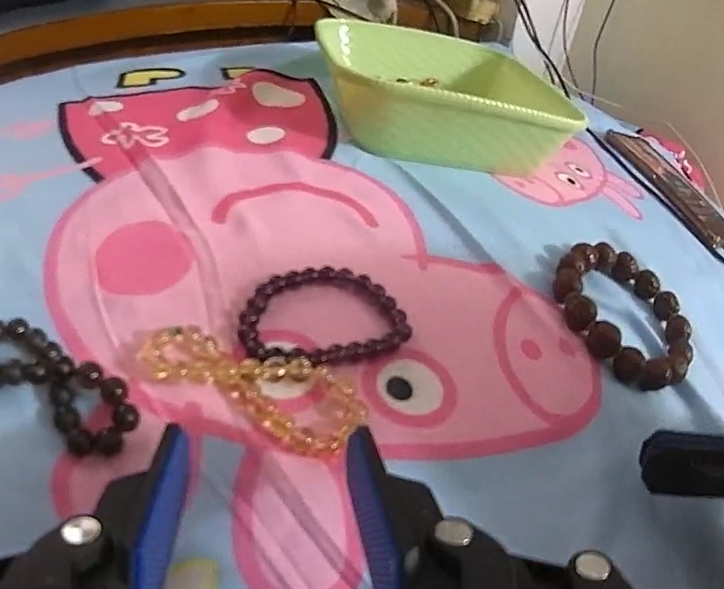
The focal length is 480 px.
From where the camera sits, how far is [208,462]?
0.429 feet

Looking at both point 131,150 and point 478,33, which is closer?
point 131,150

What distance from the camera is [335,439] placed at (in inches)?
5.76

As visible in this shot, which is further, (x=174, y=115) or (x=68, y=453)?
(x=174, y=115)

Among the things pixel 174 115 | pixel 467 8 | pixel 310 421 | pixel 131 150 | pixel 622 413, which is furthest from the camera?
pixel 467 8

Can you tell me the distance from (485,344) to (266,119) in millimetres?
199

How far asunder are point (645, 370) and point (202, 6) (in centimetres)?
48.6

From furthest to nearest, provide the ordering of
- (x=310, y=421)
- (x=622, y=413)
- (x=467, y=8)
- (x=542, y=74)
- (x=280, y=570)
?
(x=542, y=74), (x=467, y=8), (x=622, y=413), (x=310, y=421), (x=280, y=570)

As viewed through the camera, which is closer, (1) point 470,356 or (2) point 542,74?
(1) point 470,356

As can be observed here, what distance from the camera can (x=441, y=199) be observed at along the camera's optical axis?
0.259 m

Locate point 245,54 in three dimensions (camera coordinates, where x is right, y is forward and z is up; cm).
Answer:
(-9.9, 40.1, 22.6)

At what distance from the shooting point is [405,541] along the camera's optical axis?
0.077 metres

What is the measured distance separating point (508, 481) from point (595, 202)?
0.238 meters

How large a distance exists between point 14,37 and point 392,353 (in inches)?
17.68

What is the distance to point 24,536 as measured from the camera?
97mm

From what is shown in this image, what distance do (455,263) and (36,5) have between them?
0.551 meters

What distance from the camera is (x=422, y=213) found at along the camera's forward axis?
0.246m

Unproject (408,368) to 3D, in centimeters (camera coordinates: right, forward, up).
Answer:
(1.7, 17.3, -2.6)

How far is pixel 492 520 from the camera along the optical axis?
0.453 ft

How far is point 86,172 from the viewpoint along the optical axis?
0.220 metres

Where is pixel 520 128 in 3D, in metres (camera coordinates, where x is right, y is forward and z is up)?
(0.098, 0.266, 0.099)

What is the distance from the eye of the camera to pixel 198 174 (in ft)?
0.762

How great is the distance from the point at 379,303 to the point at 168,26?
398mm
